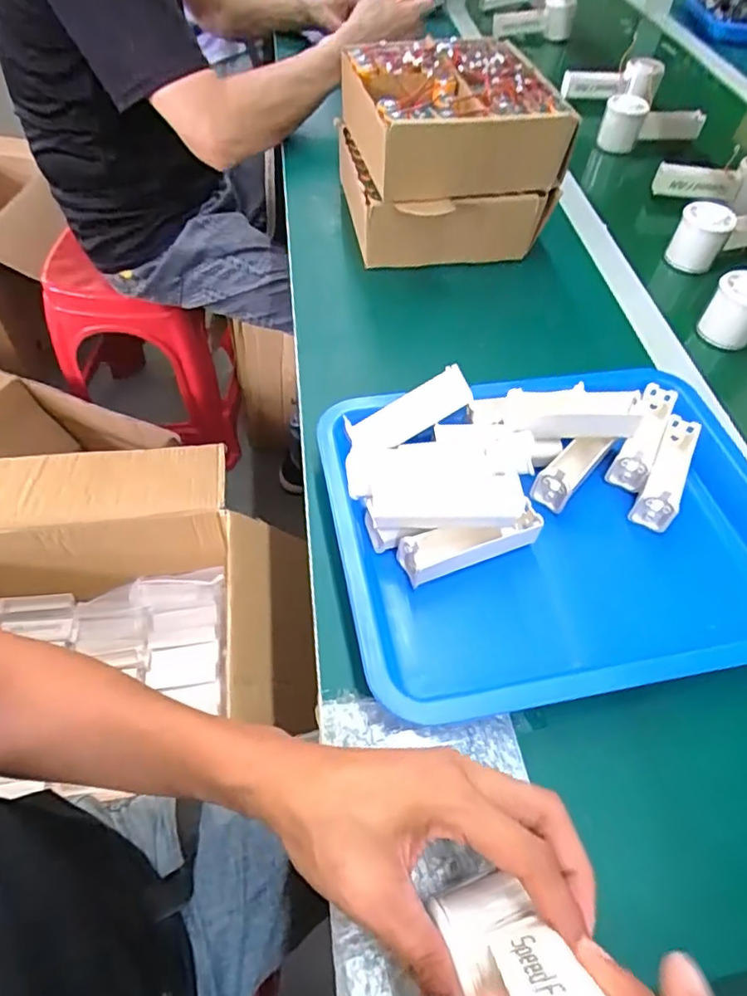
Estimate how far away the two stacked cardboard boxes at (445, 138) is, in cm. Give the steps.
Endpoints: (339, 135), (576, 134)
Physical size ≈ 25.3 cm
Apparent size = sqrt((576 - 339)^2 + (135 - 134)^2) = 237 px
Focal length ≈ 590 px
Distance = focal length * physical size / apparent size = 590 * 25.3 / 237 = 63.0 cm
